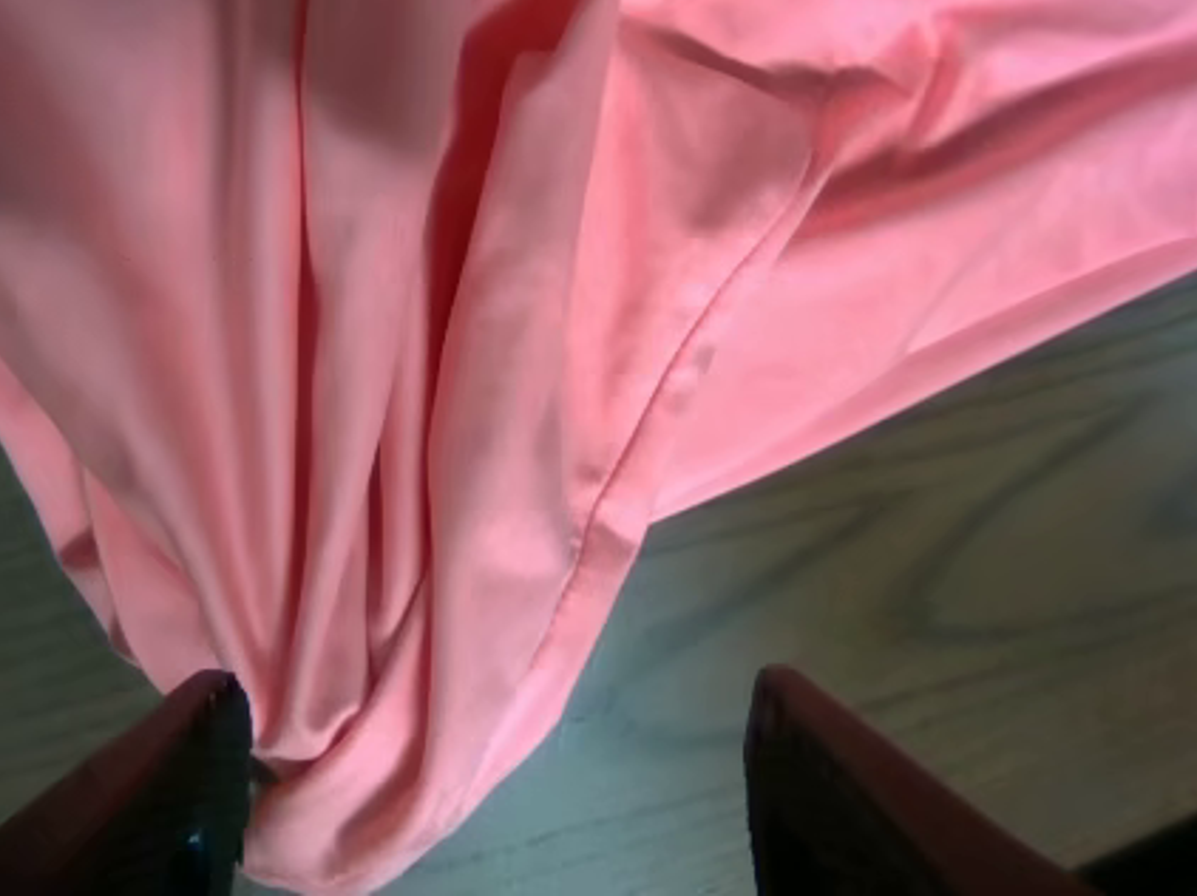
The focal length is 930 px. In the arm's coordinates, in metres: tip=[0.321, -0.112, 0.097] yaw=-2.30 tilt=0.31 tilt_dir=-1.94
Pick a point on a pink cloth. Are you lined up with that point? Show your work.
Pink cloth: at (455, 199)
Where the gripper would land: (362, 465)
Error right in the picture ≈ 0.021 m
Error up in the picture ≈ 0.040 m
Picture right, in the arm's axes = (cos(yaw), sin(yaw)) = (cos(-2.30), sin(-2.30)) = (-0.666, -0.746)
Picture up, in the arm's axes = (-sin(yaw), cos(yaw)) = (0.746, -0.666)
Move = error right * picture right + error up * picture up = 0.021 * (-0.666, -0.746) + 0.040 * (0.746, -0.666) = (0.016, -0.042) m
Target = tip + move = (0.321, -0.112) + (0.016, -0.042) = (0.337, -0.154) m
Length of the move = sqrt(0.016^2 + (-0.042)^2) = 0.045 m
Lined up (within 0.02 m)? 0.045 >= 0.02, so no
